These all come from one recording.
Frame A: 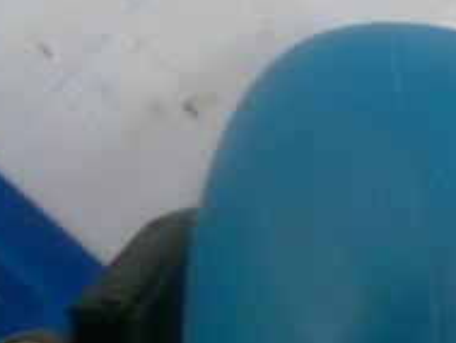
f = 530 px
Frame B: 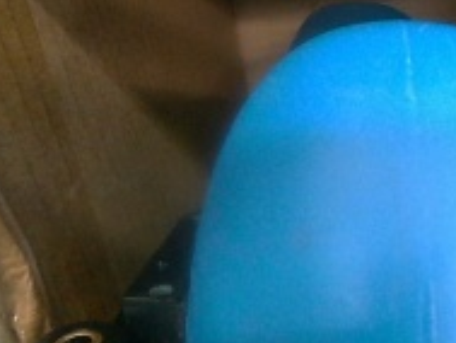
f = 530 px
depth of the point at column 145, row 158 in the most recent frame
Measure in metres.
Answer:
0.12 metres from the camera.
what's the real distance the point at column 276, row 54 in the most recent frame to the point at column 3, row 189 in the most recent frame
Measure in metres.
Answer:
My estimate is 0.15 metres.
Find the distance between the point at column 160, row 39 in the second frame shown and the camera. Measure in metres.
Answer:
Roughly 0.13 metres from the viewpoint.
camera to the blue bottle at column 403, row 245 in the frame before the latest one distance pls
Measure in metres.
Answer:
Maybe 0.06 metres.
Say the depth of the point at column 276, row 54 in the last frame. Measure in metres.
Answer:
The depth is 0.21 metres.
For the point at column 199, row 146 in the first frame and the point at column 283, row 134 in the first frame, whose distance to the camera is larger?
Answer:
My answer is the point at column 199, row 146 in the first frame.
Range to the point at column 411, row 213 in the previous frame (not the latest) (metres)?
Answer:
It's 0.07 metres away.
